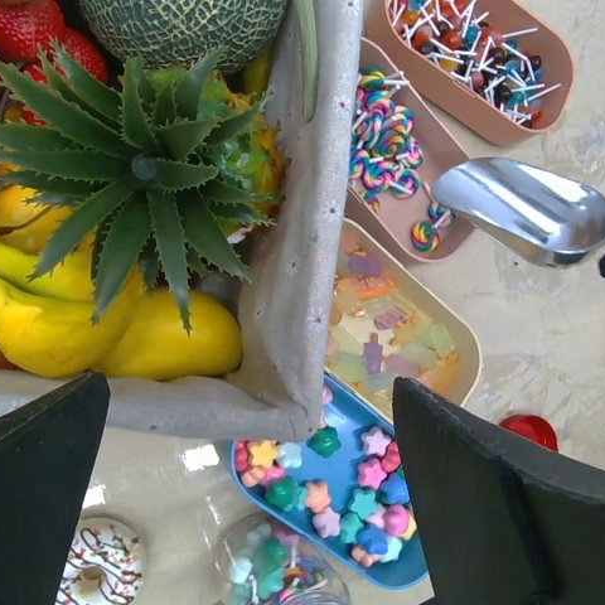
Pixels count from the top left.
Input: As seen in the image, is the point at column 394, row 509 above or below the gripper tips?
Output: below
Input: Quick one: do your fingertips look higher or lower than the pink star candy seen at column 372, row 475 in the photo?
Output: higher
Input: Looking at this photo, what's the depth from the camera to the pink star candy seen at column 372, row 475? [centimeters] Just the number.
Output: 38.5
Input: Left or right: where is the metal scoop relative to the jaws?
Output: right
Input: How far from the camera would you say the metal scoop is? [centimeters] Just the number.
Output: 29.1
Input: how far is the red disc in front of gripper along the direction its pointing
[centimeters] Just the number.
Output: 13.4
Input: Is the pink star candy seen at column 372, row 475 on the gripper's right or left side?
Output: right
